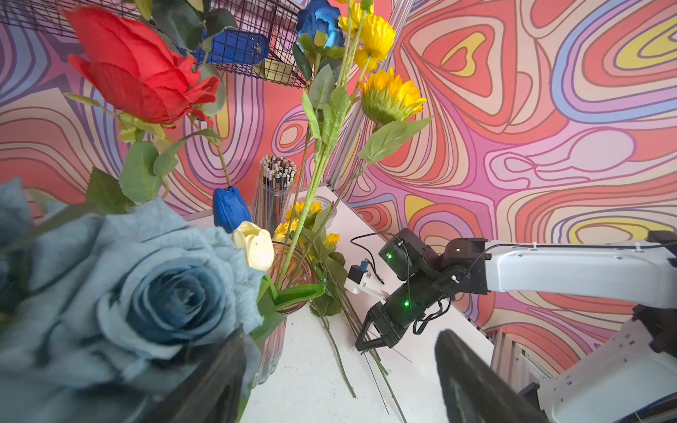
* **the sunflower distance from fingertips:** 9.7 inches
